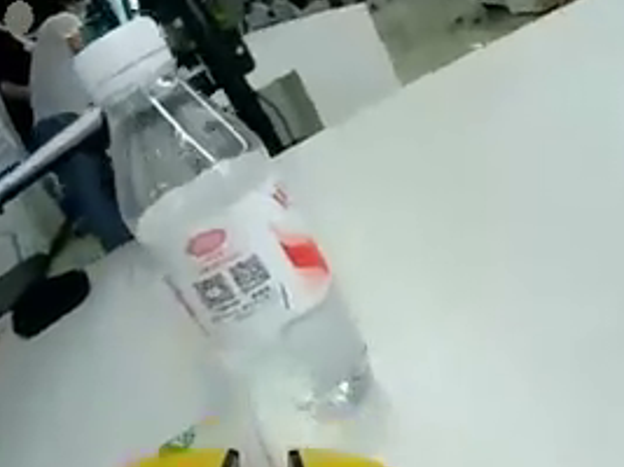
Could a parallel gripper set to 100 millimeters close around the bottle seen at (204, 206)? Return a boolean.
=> true
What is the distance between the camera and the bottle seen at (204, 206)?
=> 152 millimeters
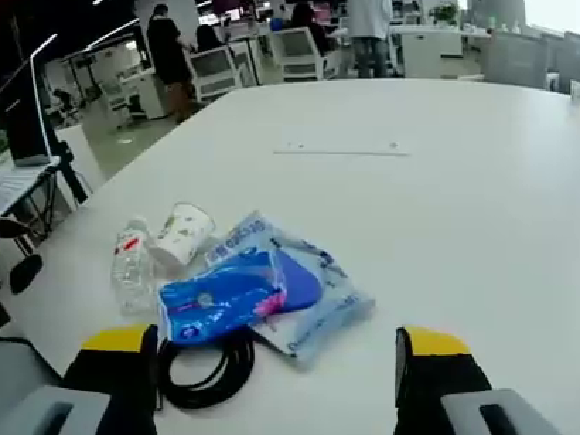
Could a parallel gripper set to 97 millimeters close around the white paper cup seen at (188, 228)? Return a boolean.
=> true
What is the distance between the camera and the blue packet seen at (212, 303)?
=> 302 millimeters
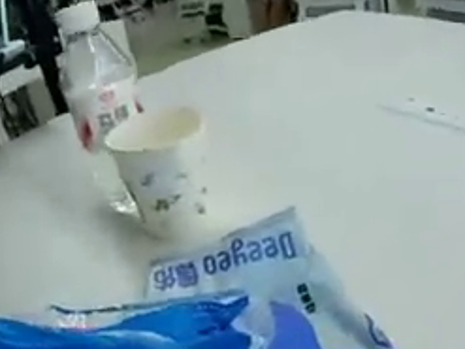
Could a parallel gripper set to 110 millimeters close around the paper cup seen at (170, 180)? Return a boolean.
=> true
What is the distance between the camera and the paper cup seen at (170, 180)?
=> 257 millimeters
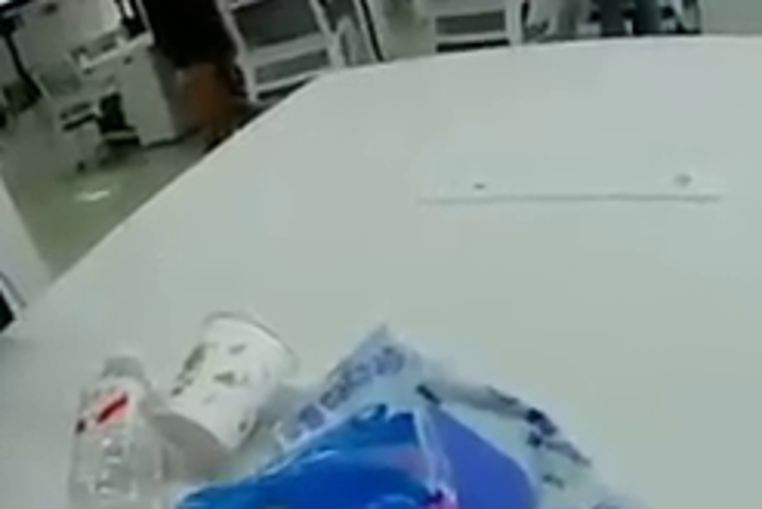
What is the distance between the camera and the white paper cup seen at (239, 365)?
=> 396 millimeters
